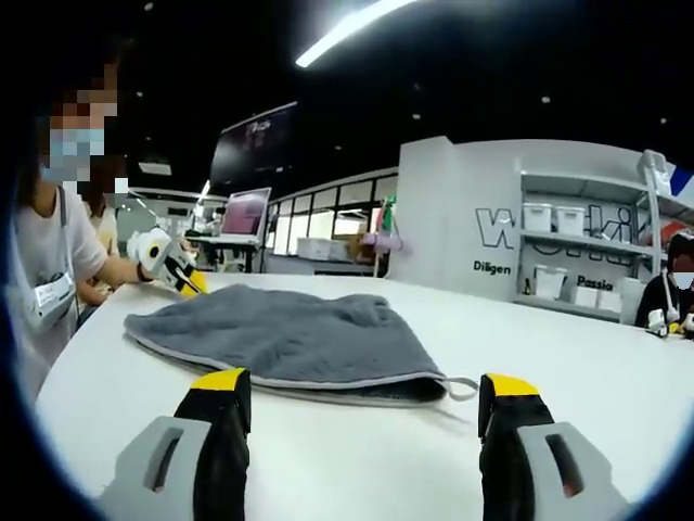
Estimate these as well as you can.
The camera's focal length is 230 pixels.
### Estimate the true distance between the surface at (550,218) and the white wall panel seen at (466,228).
approx 1.17 m

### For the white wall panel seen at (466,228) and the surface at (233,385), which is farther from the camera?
The more distant is the white wall panel seen at (466,228).

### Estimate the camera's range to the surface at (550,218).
Depth: 1.43 m.

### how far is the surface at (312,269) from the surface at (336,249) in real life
It comes to 0.53 m.

